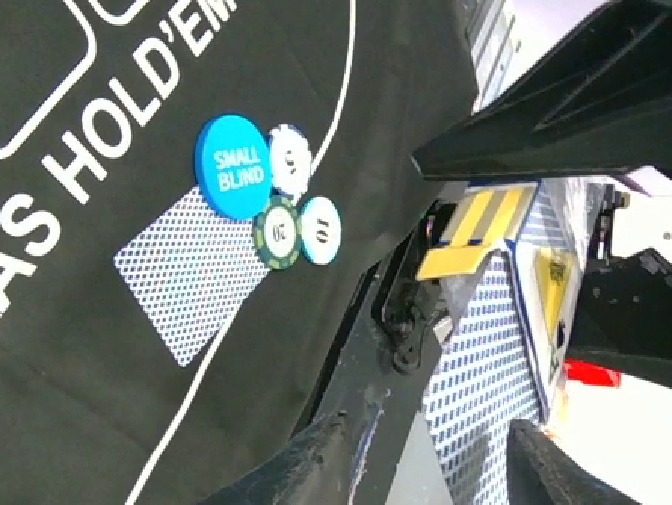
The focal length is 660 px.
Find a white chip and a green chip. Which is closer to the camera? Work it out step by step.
White chip: pixel (320, 215), depth ≈ 39.1 cm
Green chip: pixel (275, 227), depth ≈ 35.4 cm
Depths: 35.4 < 39.1
Closer to the camera: green chip
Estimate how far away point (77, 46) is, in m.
0.244
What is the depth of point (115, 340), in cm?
27.0
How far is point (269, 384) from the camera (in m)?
0.362
